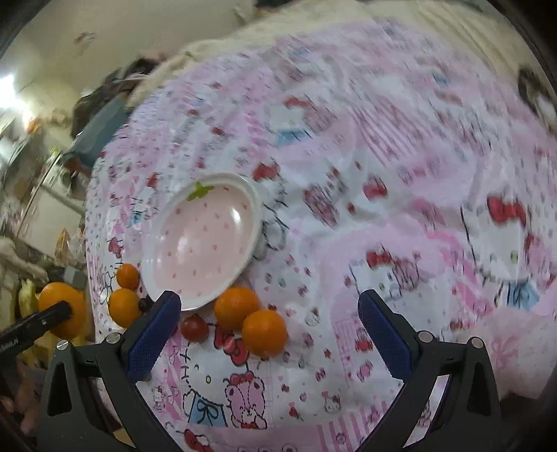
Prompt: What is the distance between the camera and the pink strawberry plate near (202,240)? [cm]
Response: 28.8 centimeters.

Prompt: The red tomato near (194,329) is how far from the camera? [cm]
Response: 20.8 centimeters.

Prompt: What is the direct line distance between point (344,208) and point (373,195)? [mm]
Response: 35 millimeters.

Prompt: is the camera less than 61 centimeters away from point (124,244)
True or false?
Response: True.

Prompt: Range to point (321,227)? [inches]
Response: 8.9 inches.

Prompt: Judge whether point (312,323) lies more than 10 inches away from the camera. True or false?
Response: False.

